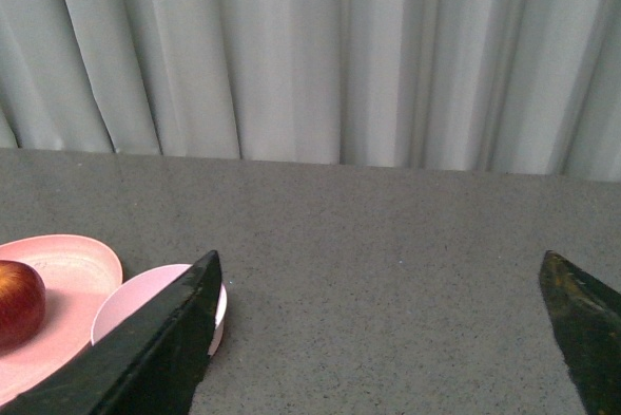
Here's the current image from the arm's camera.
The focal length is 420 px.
Please tell me the depth of the bowl at 151,282 as seen from the camera. Report lengths in cm.
44.1 cm
Quick one: lateral offset from the jaws to the apple? Report lengths in cm.
left by 31.1 cm
Operator question: how far should I jog the arm left/right and up/down to center on the bowl at 151,282? Report lengths in cm.
left by 20.6 cm / down by 25.7 cm
Quick one: in the hand's frame, is the apple up or down from the tool line, and how far? Report lengths in cm.
down by 22.9 cm
Would the gripper still be short of the apple after advancing 51 cm in the direction it points?
nope
